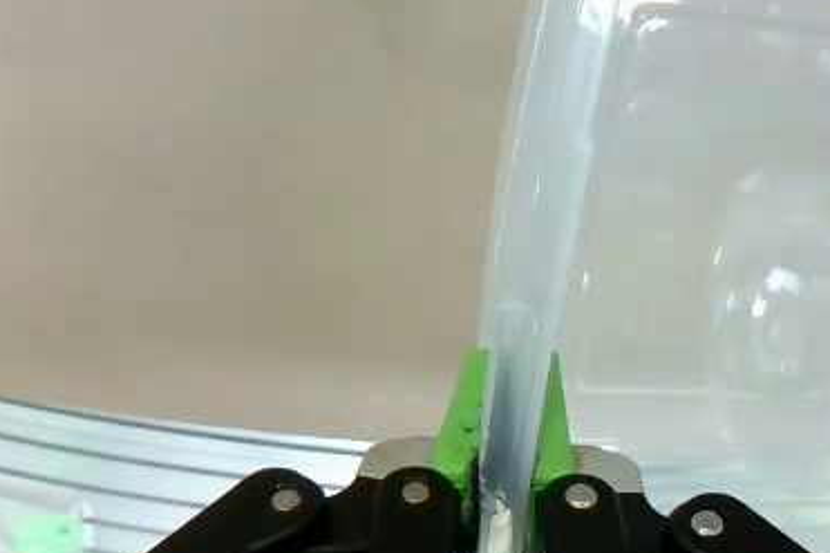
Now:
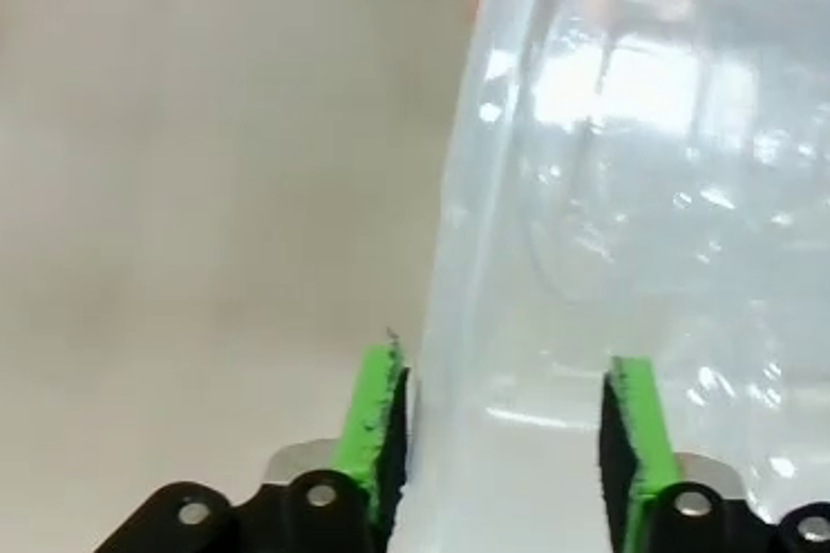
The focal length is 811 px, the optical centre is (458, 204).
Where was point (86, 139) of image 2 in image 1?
out of view
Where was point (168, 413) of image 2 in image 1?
[202, 79]
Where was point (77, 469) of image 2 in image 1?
[89, 161]
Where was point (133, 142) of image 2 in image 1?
out of view
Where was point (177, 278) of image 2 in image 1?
out of view
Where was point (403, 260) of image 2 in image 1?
out of view
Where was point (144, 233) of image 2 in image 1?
out of view
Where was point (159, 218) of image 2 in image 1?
out of view
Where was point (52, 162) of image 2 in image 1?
out of view
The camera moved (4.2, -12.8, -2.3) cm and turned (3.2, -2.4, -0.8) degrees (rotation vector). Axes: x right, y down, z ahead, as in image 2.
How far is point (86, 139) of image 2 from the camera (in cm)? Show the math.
In image 1: out of view, so can't triangulate
Depth ≈ 31.1 cm
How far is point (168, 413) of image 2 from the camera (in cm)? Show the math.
In image 1: (202, 79)
Lens distortion: too large to triangulate
Depth ≈ 34.3 cm
